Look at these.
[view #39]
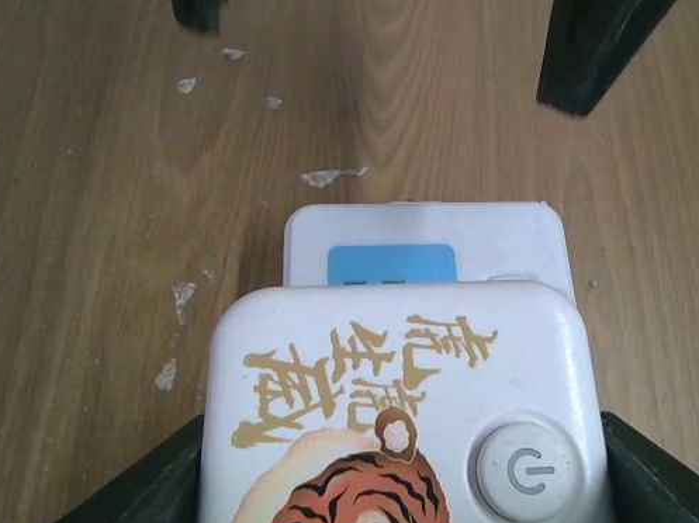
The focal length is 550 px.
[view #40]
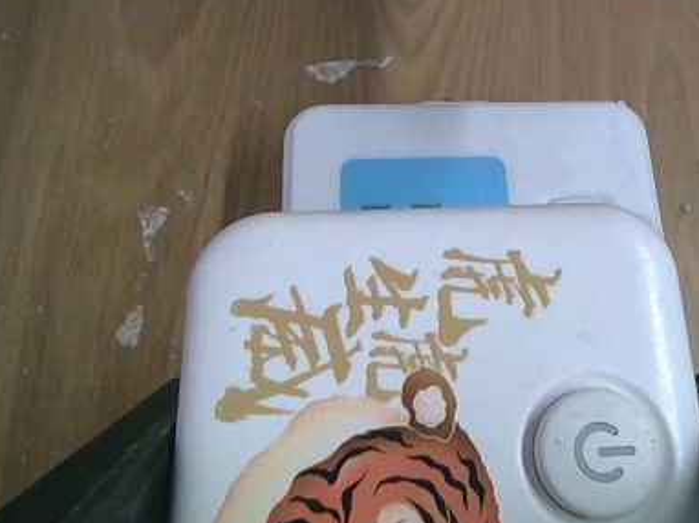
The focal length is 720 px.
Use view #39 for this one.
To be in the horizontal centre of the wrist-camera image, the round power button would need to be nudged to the left.
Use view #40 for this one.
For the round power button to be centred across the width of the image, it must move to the left.
